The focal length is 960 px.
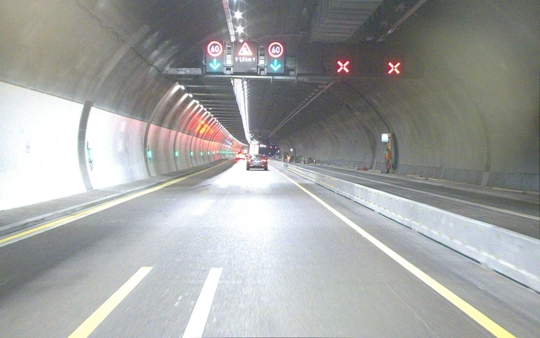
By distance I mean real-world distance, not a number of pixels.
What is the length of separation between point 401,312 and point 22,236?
933cm

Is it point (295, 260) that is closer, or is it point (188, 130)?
point (295, 260)

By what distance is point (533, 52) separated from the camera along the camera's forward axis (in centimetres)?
3272

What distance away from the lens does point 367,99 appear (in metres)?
76.8

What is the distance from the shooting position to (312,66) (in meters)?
45.3

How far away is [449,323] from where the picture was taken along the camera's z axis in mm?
8750

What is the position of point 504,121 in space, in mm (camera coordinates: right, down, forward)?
(10316, -1897, 42094)

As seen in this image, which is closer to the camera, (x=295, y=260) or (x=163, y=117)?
(x=295, y=260)

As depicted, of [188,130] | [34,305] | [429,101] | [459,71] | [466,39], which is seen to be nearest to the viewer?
[34,305]

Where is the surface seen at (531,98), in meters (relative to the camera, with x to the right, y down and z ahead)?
(9.96, -2.53, 36.49)

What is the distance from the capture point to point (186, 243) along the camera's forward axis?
1588 cm

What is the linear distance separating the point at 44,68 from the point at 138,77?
46.9 feet

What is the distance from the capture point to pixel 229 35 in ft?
156

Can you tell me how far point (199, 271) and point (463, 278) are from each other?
329cm

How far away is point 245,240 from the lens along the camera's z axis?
16708 millimetres

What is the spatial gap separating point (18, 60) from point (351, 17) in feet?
58.4

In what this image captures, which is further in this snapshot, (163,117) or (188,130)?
(188,130)

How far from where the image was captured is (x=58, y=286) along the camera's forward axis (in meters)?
10.7

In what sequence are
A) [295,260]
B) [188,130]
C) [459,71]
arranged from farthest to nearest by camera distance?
[188,130], [459,71], [295,260]

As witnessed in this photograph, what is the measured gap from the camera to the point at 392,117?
7272 centimetres

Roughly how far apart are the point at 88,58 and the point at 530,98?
56.8 feet

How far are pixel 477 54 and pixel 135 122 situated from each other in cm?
1603

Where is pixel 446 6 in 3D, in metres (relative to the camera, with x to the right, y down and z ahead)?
(6.60, -5.85, 35.72)
